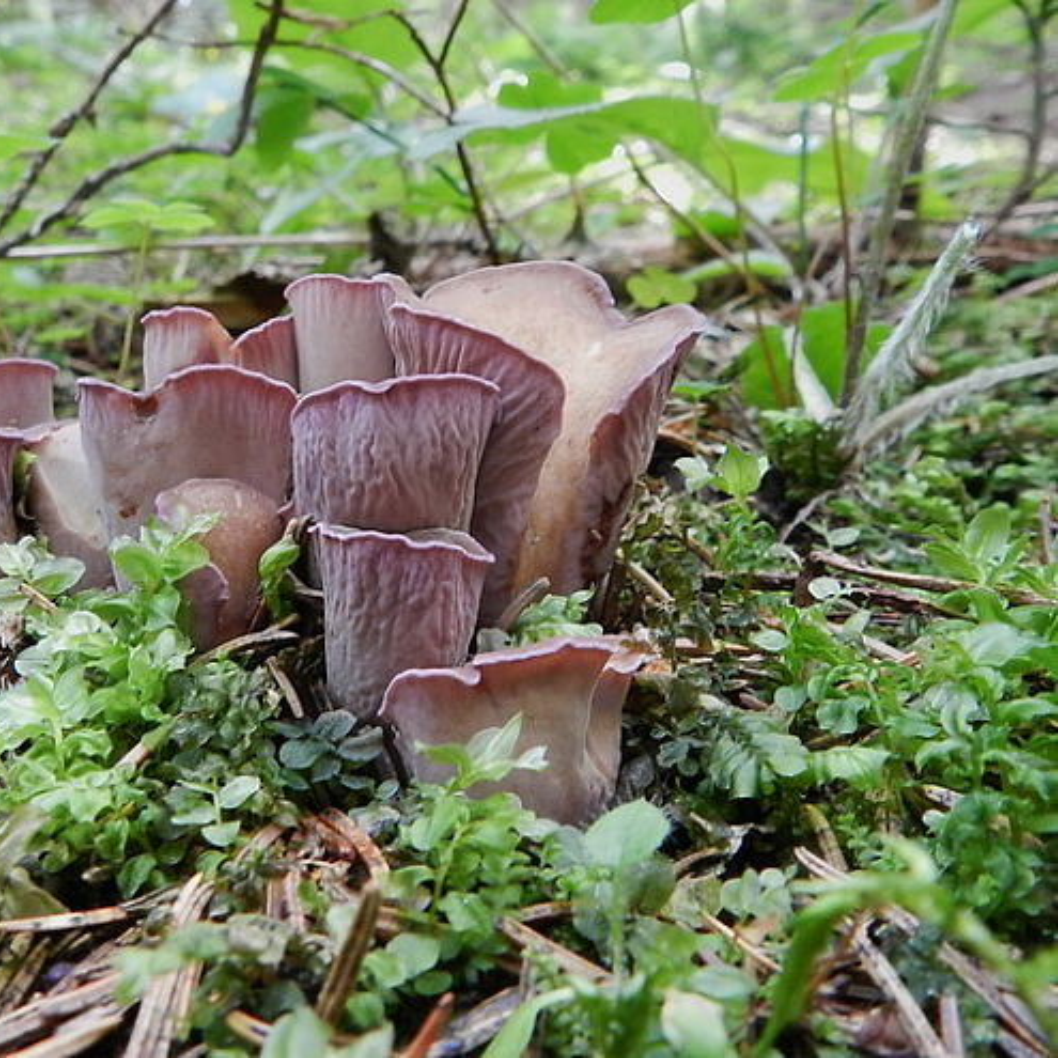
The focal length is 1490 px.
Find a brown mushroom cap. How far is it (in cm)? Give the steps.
Pixel: (595, 402)
Opposite edges: (561, 261), (599, 573)
Span in pixels = √((599 - 561)² + (573 - 261)²) = 314 px
Real span ≈ 6.9 cm
Depth = focal length × real span / span in pixels = 1490 × 6.9 / 314 = 32.7 cm
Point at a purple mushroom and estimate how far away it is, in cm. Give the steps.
Pixel: (546, 706)
Opposite edges: (381, 708), (618, 723)
Span in pixels = √((618 - 381)² + (723 - 708)²) = 237 px
Real span ≈ 4.5 cm
Depth = focal length × real span / span in pixels = 1490 × 4.5 / 237 = 28.3 cm
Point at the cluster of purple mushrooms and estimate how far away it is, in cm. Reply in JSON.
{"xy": [336, 447], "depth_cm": 30.3}
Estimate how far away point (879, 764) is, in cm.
27.2
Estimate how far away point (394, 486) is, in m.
0.30
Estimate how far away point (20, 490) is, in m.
0.35
